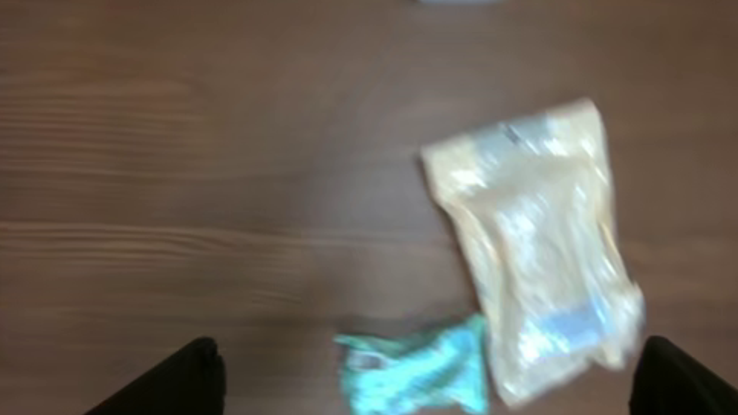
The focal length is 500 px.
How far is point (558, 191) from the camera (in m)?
0.429
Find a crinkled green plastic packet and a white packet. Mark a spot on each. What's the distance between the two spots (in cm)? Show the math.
Crinkled green plastic packet: pixel (414, 373), depth: about 39.5 cm
White packet: pixel (518, 176), depth: about 42.9 cm
Gap across the image: about 18.2 cm
Depth gap = 42.9 - 39.5 = 3.4 cm
Total distance = sqrt(gap across the image^2 + depth gap^2) = sqrt(18.2^2 + 3.4^2) = 18.5 cm
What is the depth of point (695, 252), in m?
0.470
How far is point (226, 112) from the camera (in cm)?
41.8
